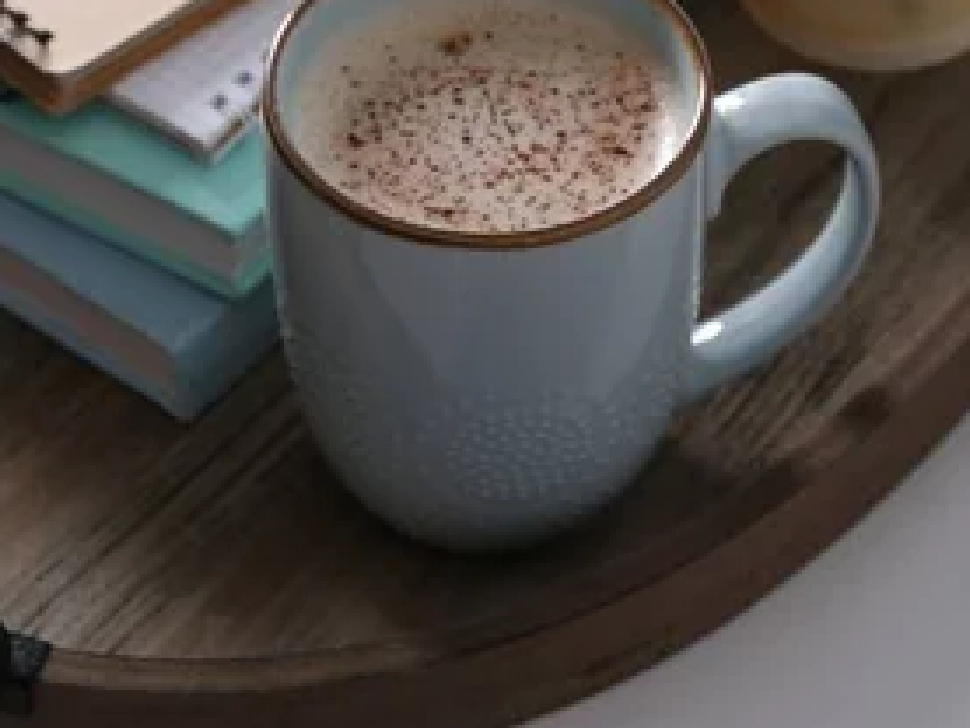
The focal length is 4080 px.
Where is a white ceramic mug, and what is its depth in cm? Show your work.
Location: (530, 309)
Endpoints: (327, 456), (817, 78)
Span in pixels = √((817 - 327)² + (456 - 78)²) = 619 px
True span ≈ 11.8 cm
Distance = focal length × true span / span in pixels = 4080 × 11.8 / 619 = 77.8 cm
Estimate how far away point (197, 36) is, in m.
0.84
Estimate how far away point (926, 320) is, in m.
0.86
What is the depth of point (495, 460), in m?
0.79
